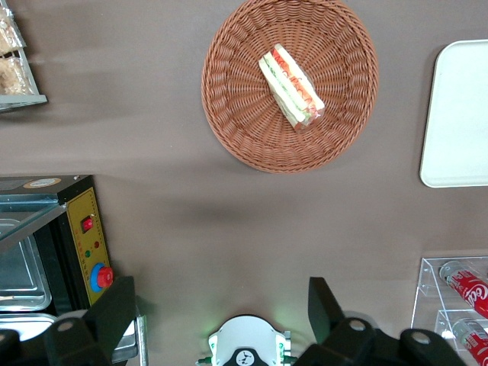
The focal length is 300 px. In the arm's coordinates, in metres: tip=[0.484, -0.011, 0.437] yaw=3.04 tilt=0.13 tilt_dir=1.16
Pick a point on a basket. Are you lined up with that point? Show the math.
Basket: at (237, 114)
Going straight down, the gripper lands at: (246, 154)
Error right in the picture ≈ -0.017 m
Error up in the picture ≈ 0.068 m
Picture right, in the arm's axes = (cos(yaw), sin(yaw)) = (cos(3.04), sin(3.04)) = (-0.995, 0.101)
Picture up, in the arm's axes = (-sin(yaw), cos(yaw)) = (-0.101, -0.995)
Move = error right × picture right + error up × picture up = -0.017 × (-0.995, 0.101) + 0.068 × (-0.101, -0.995) = (0.010, -0.069) m
New position = tip + move = (0.484, -0.011) + (0.010, -0.069) = (0.494, -0.080) m
Distance to move = √(0.010² + (-0.069)²) = 0.070 m
Lined up (within 0.02 m)? 0.070 ≥ 0.02, so no
